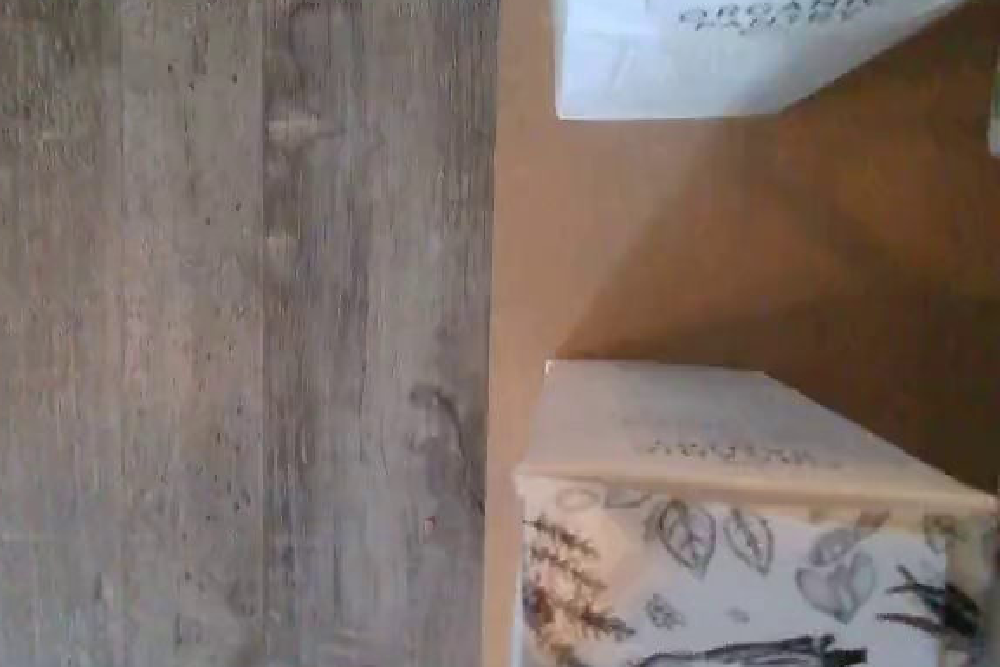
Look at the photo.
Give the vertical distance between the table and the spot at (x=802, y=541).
roughly 19.0cm
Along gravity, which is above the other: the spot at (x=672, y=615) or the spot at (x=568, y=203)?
the spot at (x=672, y=615)
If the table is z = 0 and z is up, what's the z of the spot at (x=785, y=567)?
roughly 19.0cm
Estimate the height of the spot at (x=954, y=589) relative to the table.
roughly 18.9cm
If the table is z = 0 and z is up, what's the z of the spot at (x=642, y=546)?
roughly 18.9cm
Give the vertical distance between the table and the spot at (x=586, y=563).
roughly 18.8cm
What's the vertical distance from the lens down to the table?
roughly 32.6cm
